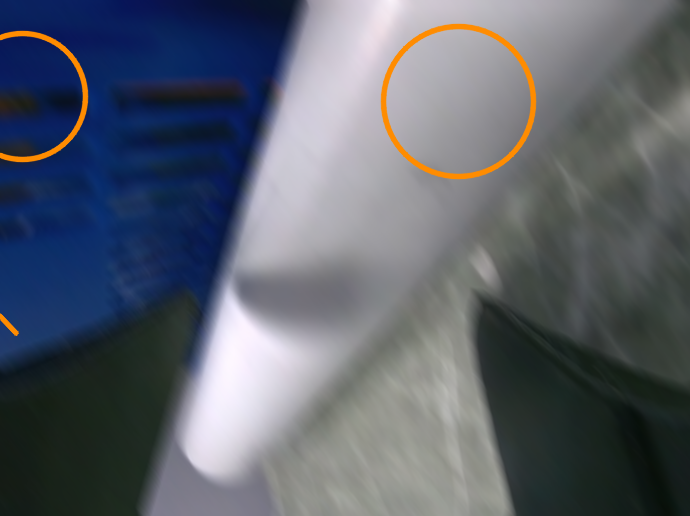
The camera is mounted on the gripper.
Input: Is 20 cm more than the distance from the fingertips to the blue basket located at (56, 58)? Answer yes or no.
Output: Yes
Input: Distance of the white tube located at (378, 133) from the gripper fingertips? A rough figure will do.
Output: 7 cm
